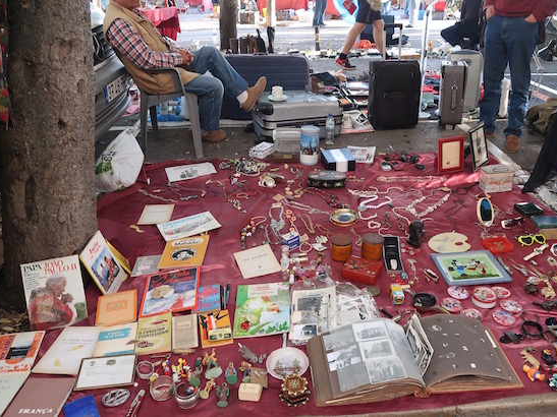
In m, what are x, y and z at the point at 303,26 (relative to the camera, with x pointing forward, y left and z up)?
(14.08, -0.73, 5.14)

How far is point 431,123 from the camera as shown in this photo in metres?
5.84

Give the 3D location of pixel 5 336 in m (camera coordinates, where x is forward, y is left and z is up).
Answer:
(2.69, 1.42, -0.66)

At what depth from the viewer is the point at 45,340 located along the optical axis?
2.69 meters

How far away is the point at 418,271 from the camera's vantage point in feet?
10.3

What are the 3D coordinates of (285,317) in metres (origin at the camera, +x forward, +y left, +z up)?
(2.73, -0.04, -0.60)

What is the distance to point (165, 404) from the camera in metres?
2.27

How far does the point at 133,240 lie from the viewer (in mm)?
3584

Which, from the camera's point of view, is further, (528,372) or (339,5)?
(339,5)

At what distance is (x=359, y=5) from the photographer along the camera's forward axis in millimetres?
8067

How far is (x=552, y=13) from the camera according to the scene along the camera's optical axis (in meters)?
4.54

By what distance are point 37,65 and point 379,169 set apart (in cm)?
301

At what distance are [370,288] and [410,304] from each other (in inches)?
10.2

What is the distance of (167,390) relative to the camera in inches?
90.7

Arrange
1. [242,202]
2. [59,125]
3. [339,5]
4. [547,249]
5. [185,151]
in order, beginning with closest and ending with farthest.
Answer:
1. [59,125]
2. [547,249]
3. [242,202]
4. [185,151]
5. [339,5]

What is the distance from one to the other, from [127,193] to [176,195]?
15.6 inches

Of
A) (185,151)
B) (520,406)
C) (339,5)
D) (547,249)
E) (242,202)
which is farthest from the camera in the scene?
(339,5)

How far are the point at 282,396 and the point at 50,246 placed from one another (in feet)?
5.05

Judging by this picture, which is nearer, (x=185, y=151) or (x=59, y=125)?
(x=59, y=125)

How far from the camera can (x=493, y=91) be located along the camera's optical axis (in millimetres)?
5100

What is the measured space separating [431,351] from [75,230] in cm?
201

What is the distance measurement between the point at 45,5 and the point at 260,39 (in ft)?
14.0

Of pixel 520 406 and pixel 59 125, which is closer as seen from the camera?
pixel 520 406
